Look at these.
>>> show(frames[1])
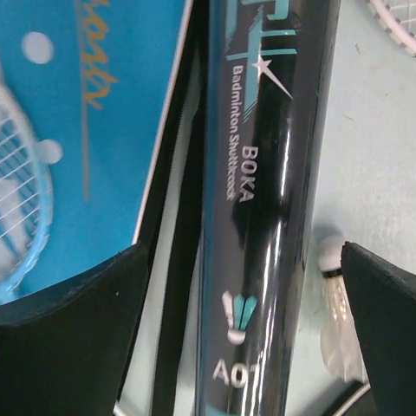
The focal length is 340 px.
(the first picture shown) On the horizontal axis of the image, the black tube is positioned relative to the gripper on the right.
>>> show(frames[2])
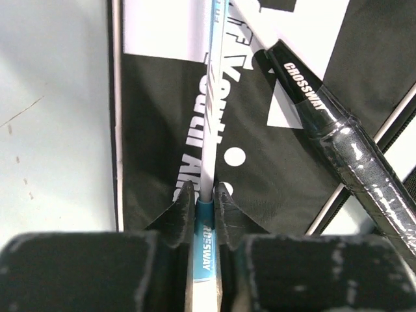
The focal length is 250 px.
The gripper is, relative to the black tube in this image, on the left.
